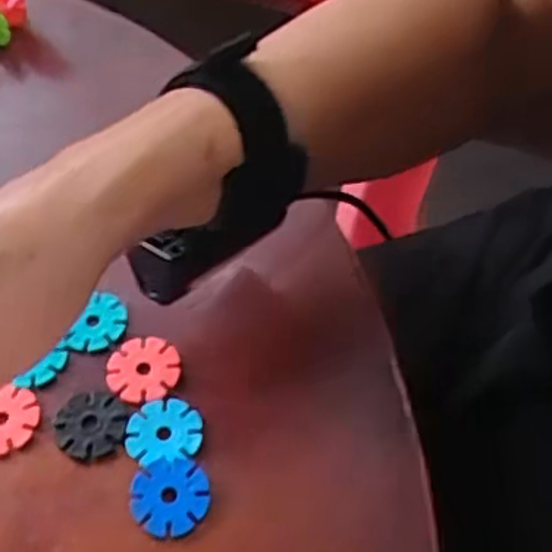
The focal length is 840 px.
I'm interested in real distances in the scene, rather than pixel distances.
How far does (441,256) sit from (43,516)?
254 mm

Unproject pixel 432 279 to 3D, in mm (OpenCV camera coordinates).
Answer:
(83, 2, 452)

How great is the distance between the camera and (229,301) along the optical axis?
1.310 ft

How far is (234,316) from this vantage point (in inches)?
15.57

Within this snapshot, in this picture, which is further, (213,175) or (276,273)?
(276,273)

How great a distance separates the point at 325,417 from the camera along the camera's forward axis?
0.36 metres

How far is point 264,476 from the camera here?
1.133 feet

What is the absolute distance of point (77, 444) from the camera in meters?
0.35

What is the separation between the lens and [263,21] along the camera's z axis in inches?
34.25

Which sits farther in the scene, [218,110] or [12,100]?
[12,100]

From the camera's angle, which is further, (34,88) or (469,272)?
(34,88)

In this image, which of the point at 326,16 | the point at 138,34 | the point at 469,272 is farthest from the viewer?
the point at 138,34

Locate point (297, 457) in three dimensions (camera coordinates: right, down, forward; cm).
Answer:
(0.9, 7.6, 35.0)

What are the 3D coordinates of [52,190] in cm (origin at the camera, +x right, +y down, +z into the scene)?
(-7.1, -2.7, 26.5)

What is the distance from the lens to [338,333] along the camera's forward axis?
1.282 ft

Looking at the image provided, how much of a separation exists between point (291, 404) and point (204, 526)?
0.07 m

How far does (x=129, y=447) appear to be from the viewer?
13.78 inches

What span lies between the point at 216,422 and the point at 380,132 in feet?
0.45

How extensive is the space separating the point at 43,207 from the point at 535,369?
21.7 cm

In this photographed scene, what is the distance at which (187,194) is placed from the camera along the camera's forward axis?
0.938 feet

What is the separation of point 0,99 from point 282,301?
0.743 ft

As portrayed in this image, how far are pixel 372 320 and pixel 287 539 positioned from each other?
11.3 cm

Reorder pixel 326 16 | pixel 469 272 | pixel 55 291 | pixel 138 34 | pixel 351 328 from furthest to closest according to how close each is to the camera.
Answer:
pixel 138 34, pixel 469 272, pixel 351 328, pixel 326 16, pixel 55 291
